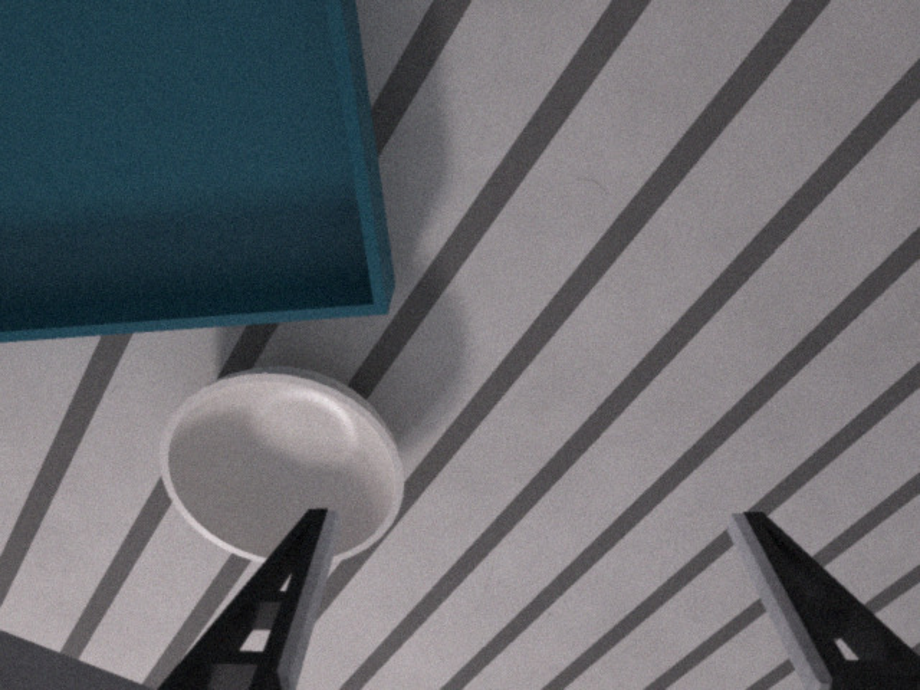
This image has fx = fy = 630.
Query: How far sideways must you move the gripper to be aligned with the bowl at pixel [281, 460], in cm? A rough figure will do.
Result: 9 cm left
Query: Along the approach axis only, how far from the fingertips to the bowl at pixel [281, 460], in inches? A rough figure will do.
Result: ~4 in
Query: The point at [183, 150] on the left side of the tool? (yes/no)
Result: yes
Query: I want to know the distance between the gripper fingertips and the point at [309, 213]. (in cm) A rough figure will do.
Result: ~13 cm
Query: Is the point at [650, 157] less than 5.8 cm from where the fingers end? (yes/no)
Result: no
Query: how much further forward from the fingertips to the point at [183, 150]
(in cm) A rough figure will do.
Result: ~10 cm
